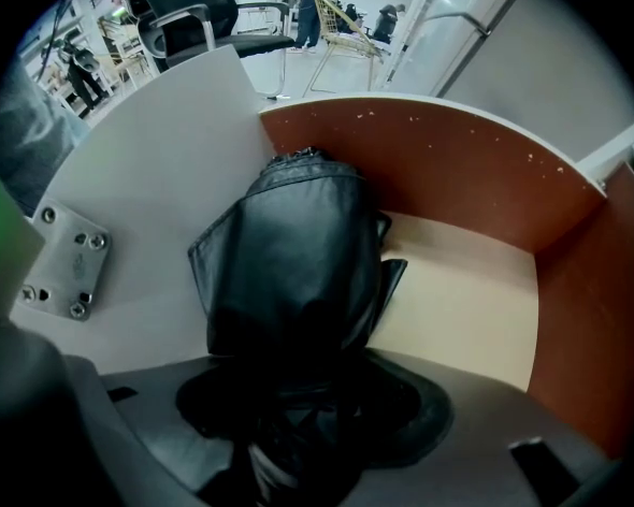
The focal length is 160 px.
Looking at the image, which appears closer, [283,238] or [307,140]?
[283,238]

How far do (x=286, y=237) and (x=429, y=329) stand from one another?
0.366 feet

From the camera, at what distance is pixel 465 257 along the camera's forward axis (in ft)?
0.340

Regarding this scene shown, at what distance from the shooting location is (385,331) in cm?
10.0

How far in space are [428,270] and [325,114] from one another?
5.06 inches

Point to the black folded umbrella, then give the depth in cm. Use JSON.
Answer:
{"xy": [292, 264], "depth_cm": 8.2}

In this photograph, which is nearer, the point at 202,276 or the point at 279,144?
the point at 202,276

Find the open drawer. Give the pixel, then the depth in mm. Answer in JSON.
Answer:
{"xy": [455, 298], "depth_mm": 95}

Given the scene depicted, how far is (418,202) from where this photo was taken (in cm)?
11.5

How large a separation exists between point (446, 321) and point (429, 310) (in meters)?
0.015

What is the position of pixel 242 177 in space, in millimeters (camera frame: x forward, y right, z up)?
(105, -53, 55)

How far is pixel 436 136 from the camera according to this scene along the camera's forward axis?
0.069 meters

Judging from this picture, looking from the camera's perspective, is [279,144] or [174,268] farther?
[279,144]

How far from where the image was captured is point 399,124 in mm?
73

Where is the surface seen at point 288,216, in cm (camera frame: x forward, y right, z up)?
(8.4, -1.5, 2.0)

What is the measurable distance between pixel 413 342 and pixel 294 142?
0.167 meters

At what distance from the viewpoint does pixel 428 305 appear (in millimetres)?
99

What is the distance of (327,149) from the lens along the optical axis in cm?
11.7

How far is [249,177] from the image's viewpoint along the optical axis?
111 mm
